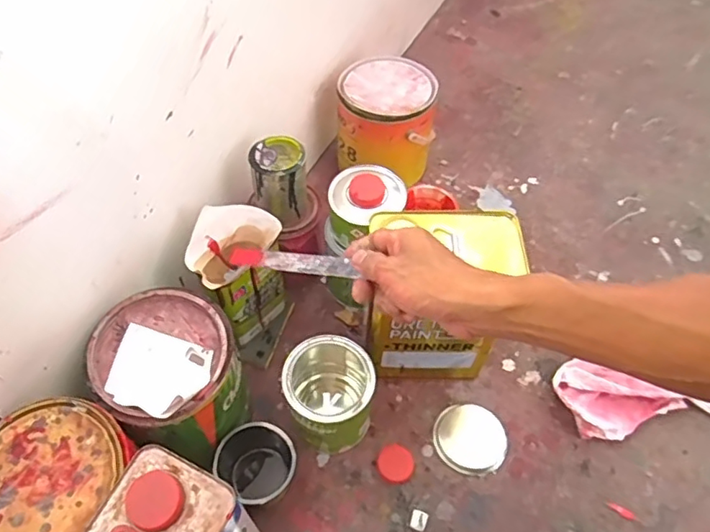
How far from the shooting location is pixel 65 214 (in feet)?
1.78

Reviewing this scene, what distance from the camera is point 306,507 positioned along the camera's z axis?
0.71 m

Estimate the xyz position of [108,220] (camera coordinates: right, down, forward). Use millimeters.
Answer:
(-270, -50, 604)

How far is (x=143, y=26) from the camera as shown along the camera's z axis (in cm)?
63.9

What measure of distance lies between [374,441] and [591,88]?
839mm

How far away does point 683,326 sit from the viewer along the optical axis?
391mm

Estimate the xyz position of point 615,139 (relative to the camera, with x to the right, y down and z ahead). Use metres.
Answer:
(0.471, -0.230, 1.079)

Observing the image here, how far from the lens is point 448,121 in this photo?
1.11 meters

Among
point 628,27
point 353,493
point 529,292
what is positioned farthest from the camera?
point 628,27

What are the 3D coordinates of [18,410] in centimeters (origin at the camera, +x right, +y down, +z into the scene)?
(-34.7, 14.9, 56.1)

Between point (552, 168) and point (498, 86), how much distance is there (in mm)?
238

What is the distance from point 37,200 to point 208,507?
313 mm

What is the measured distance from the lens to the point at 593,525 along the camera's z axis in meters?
0.72

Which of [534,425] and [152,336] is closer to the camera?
[152,336]

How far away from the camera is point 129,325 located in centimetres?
64.3

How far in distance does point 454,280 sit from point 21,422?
0.46 m

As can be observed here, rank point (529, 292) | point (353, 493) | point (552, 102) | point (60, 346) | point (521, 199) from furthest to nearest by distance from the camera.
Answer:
point (552, 102) → point (521, 199) → point (353, 493) → point (60, 346) → point (529, 292)

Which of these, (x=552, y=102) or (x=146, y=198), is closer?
(x=146, y=198)

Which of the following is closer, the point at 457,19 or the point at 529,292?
the point at 529,292

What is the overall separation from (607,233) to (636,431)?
0.33 meters

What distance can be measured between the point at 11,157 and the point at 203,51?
0.26 meters

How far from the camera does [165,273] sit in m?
0.74

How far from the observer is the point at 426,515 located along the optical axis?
70.1 cm
